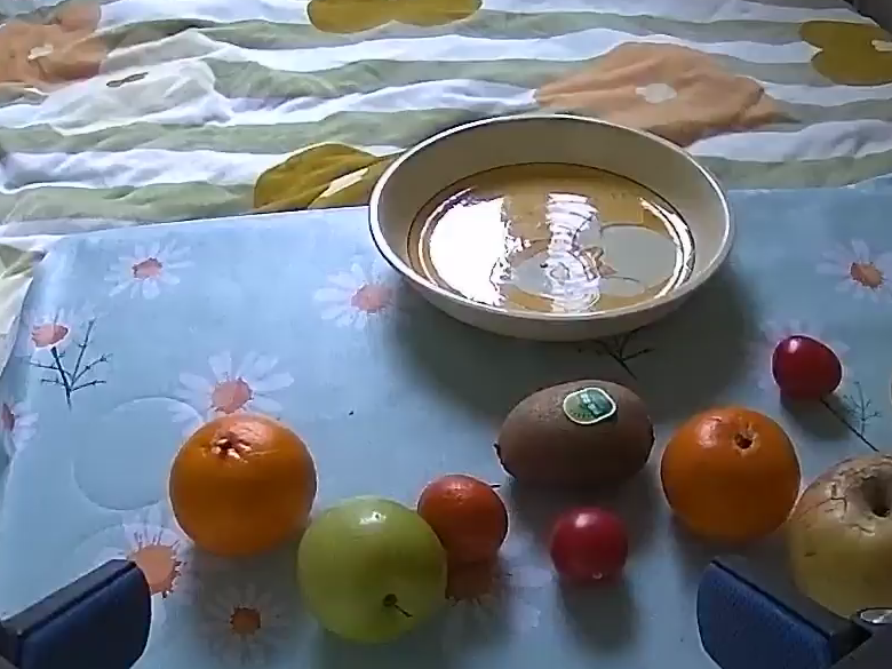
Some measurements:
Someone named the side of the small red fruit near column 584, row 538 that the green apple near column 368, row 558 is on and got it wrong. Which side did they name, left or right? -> right
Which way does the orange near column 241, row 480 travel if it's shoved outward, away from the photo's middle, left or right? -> left
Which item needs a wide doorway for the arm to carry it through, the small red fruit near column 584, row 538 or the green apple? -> the green apple
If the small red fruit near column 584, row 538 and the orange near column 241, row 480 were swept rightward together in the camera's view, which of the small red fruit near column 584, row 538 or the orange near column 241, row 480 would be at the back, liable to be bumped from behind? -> the orange
